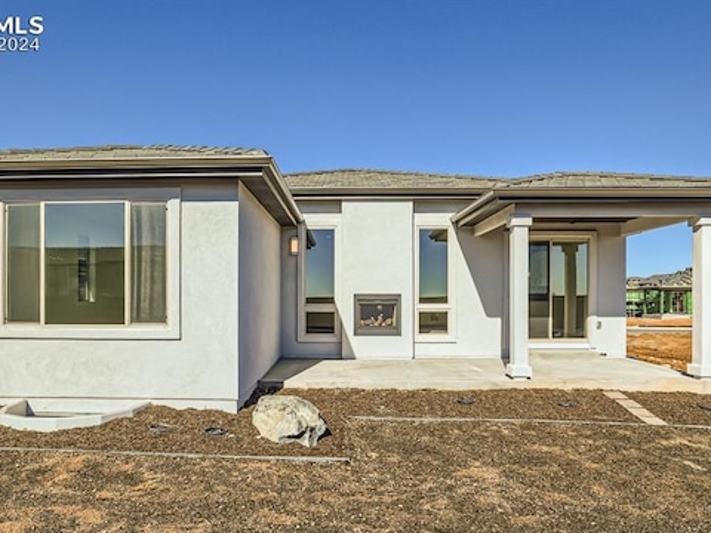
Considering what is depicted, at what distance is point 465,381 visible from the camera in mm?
6887

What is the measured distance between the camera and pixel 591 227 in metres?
9.50

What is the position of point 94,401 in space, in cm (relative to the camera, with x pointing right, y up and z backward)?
(-336, -174, -533)

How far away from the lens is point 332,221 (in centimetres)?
909

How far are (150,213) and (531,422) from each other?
5384 millimetres

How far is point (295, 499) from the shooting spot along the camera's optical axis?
3.25m

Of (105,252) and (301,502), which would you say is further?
(105,252)

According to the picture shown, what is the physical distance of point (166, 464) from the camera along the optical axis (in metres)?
3.80

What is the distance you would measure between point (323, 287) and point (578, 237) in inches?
221

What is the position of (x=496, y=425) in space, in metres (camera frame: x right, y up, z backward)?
(1.68, -1.90, -5.24)

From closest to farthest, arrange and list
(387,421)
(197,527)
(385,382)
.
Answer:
(197,527)
(387,421)
(385,382)

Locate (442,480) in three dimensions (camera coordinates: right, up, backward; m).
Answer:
(0.73, -1.83, -3.73)

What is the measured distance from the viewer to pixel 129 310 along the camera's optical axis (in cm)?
531

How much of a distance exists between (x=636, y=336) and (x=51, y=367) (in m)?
18.2

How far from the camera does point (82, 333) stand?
5.27 metres

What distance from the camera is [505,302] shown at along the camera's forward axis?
9137 millimetres

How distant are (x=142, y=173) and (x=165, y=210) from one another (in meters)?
0.51

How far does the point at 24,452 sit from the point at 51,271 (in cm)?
231

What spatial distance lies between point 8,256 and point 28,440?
250cm

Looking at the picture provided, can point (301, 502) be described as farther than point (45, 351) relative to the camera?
No

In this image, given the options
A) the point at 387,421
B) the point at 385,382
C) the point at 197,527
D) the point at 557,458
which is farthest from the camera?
the point at 385,382

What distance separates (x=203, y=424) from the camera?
4873mm

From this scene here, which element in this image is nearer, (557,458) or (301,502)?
(301,502)
